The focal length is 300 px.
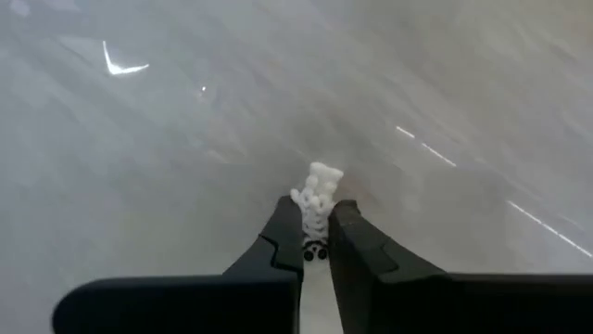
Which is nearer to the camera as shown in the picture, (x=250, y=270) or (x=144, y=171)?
(x=250, y=270)

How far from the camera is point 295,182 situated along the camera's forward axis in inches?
3.92

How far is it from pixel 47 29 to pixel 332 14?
0.311ft

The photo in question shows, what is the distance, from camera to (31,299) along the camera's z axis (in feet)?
0.366

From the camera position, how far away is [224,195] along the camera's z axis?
10.2cm

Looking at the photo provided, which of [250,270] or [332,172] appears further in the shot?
[332,172]

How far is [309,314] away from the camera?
10.4 centimetres

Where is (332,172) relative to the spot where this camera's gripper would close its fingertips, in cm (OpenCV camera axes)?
(0.2, -1.7, -1.2)

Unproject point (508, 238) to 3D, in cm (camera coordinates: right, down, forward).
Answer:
(6.8, 2.3, 9.6)

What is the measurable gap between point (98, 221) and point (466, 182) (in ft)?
0.409

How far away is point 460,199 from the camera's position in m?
0.096

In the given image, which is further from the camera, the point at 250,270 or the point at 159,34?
the point at 159,34

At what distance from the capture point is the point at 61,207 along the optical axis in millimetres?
107

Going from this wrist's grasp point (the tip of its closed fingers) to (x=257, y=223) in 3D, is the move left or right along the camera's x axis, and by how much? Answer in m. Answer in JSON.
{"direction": "left", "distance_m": 0.023}

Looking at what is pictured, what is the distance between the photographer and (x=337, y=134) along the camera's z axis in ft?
0.318

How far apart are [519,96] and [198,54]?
0.101m

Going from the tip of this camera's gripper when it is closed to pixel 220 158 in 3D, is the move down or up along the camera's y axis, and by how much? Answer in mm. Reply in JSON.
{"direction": "up", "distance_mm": 21}

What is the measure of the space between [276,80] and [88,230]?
0.085m

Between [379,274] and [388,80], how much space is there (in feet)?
0.197

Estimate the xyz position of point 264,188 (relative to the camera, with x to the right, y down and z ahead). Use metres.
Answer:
(-0.010, 0.007, 0.101)

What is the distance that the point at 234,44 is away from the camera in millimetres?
97

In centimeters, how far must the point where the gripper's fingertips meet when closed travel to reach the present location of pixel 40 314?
11.1

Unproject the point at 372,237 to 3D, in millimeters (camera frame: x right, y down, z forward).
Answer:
(20, 18, 76)

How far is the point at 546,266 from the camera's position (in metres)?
0.096
